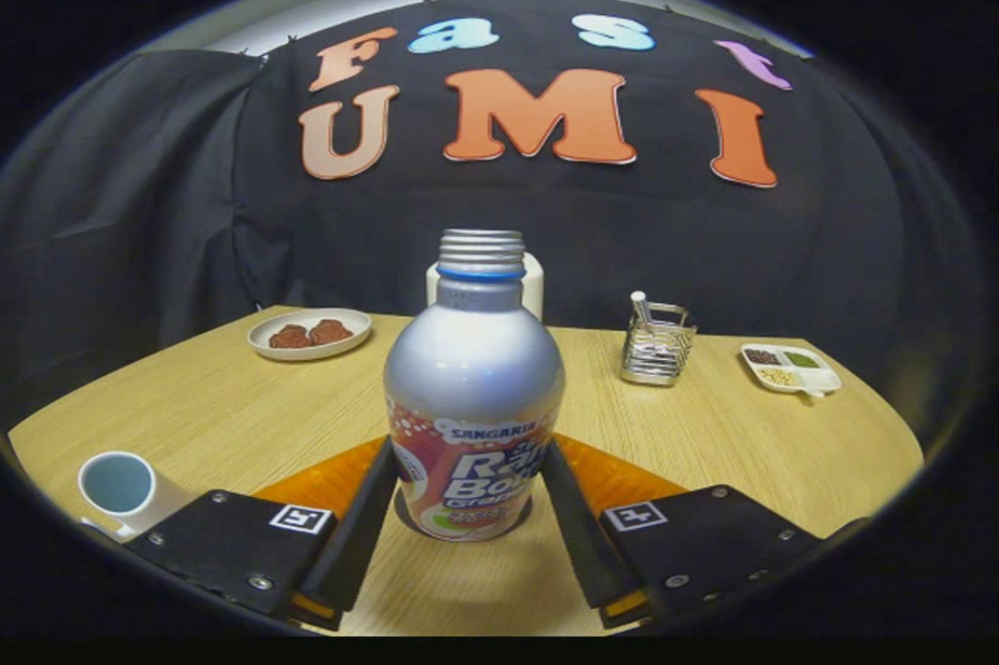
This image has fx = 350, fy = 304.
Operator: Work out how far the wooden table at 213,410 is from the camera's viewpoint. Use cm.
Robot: Somewhere near 33.2 cm.
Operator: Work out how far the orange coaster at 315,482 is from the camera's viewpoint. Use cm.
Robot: Somewhere near 9.9 cm.
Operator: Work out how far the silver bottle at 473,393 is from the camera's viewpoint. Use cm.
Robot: Somewhere near 9.9 cm.
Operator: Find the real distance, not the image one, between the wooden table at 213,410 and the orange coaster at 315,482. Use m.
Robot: About 0.353 m, straight-line.
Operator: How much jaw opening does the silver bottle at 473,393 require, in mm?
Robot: My estimate is 60 mm.
